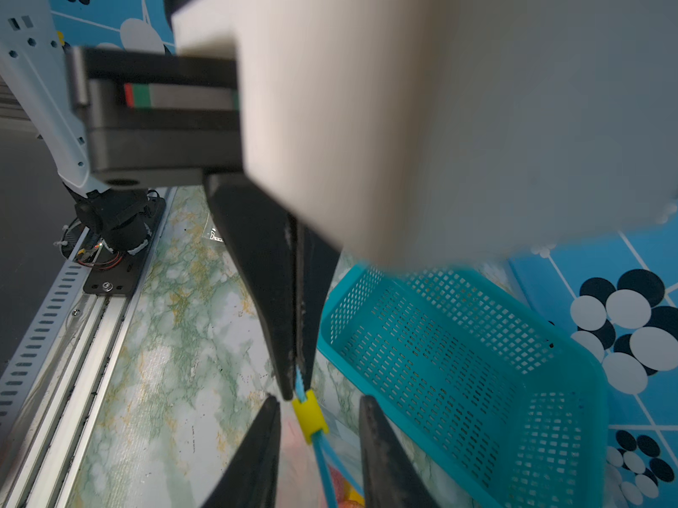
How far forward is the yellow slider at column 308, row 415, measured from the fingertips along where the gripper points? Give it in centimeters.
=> Approximately 0.7 cm.
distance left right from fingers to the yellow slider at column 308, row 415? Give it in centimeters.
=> It comes to 0.2 cm left.
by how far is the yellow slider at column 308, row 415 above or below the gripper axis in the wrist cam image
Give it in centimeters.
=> That's 1.2 cm down, gripper frame.
